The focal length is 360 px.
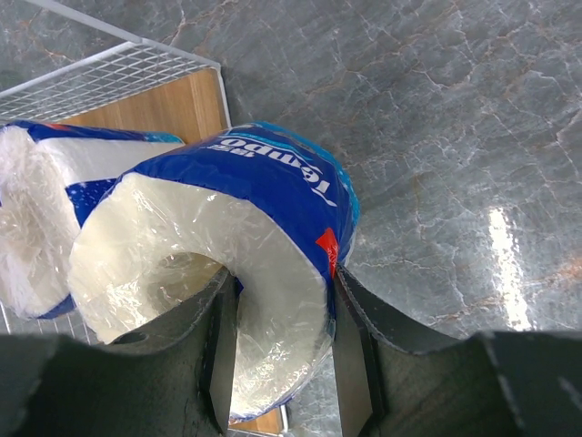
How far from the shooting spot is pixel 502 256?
0.698 feet

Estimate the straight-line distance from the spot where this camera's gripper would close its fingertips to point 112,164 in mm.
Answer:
121

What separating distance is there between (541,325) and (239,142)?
207mm

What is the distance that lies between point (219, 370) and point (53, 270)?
5.64 inches

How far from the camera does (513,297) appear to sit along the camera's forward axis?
21.4 cm

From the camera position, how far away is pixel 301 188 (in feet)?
0.430

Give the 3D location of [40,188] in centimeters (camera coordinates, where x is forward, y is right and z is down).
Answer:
(18.0, -12.8, -1.6)

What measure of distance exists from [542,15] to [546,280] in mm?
146

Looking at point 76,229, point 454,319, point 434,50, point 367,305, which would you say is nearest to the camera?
point 367,305

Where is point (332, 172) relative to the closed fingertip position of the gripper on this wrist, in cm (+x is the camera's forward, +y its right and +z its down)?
(1.0, 2.1, -4.2)

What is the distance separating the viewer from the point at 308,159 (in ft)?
0.495

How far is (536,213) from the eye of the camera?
0.202 meters

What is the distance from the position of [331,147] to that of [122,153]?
13.2 cm

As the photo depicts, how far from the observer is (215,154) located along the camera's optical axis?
128 mm

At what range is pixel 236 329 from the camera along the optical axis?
0.127 m

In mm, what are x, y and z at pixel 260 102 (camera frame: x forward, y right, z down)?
(258, -21, -85)

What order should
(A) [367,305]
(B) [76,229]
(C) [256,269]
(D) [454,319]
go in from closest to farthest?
(A) [367,305] → (C) [256,269] → (B) [76,229] → (D) [454,319]

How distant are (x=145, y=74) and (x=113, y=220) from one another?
0.543 feet

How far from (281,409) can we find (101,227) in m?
0.228

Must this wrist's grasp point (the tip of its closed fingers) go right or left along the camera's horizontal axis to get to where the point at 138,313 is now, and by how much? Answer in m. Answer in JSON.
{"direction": "left", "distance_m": 0.057}

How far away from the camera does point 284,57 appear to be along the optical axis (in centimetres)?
24.5

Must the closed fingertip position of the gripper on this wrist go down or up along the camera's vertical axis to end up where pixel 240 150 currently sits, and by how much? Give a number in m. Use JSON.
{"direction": "up", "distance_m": 0.047}

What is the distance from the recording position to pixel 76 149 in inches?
7.22

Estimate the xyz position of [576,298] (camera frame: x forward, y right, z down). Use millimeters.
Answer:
(202, 165, 45)

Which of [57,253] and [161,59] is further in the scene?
[161,59]

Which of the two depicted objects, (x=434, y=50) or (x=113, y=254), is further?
(x=434, y=50)
